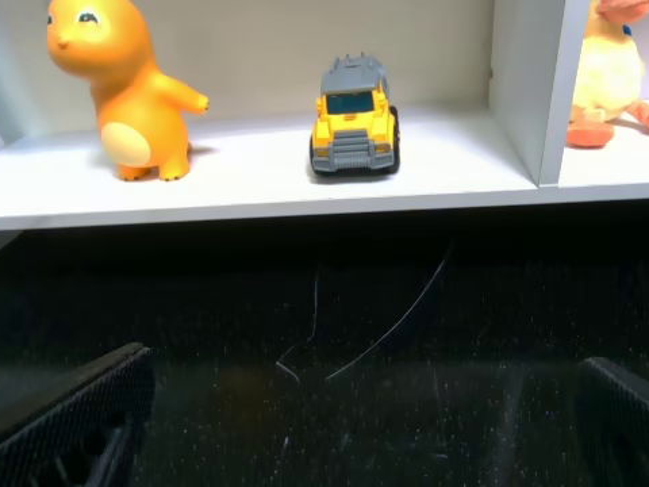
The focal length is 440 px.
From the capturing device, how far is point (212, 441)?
0.261 metres

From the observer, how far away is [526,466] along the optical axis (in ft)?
0.732

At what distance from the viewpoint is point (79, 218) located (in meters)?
0.338

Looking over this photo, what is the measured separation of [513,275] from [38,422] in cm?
34.3

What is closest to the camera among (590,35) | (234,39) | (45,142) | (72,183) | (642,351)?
(642,351)

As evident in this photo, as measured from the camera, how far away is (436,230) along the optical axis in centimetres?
41.6

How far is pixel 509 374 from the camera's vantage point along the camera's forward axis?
272 millimetres

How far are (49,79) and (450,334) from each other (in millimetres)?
498

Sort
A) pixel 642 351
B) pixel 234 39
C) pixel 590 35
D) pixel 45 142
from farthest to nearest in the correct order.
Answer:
pixel 45 142 → pixel 234 39 → pixel 590 35 → pixel 642 351

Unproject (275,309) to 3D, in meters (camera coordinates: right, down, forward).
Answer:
(-0.039, 0.053, 0.354)

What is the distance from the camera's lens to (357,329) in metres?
0.322

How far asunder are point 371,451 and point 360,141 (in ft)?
0.630

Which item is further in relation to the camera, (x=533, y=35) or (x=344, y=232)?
(x=344, y=232)

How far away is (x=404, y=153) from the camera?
0.352 meters

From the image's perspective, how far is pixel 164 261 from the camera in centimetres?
43.3

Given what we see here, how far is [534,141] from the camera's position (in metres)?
0.285

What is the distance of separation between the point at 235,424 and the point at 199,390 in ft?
0.137

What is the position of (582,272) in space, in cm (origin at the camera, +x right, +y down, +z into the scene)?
(20.7, 2.3, 34.1)

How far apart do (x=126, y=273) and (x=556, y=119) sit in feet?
1.256

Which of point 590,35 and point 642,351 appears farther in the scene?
point 590,35

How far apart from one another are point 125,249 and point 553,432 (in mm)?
411

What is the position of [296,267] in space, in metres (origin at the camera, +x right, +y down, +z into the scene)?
(-0.024, 0.021, 0.396)

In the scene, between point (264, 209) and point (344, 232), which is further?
point (344, 232)
